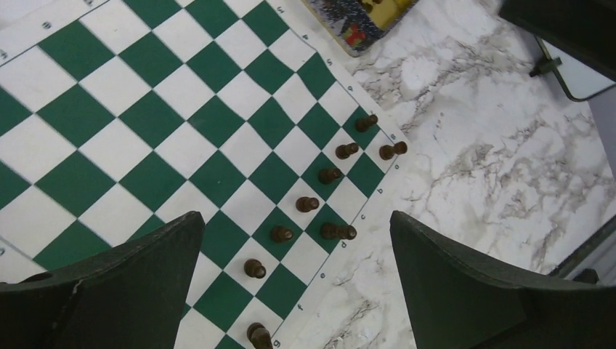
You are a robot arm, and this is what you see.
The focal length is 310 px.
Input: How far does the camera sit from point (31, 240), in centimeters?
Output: 21.9 cm.
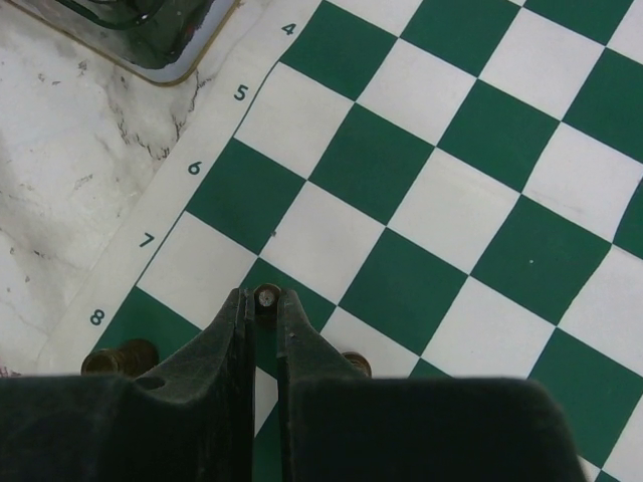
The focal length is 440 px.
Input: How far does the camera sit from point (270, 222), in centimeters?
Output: 17.7 cm.
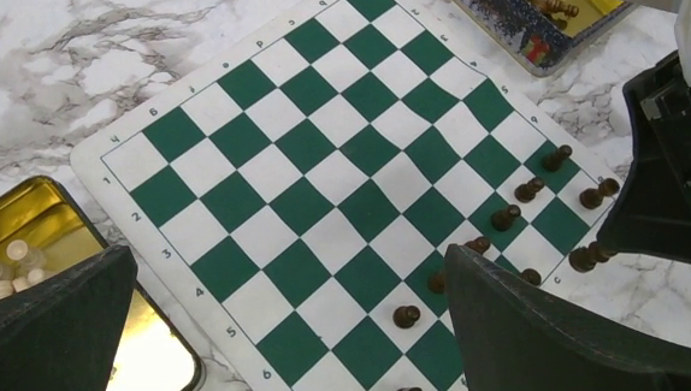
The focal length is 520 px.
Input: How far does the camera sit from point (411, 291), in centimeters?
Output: 38.7 cm.
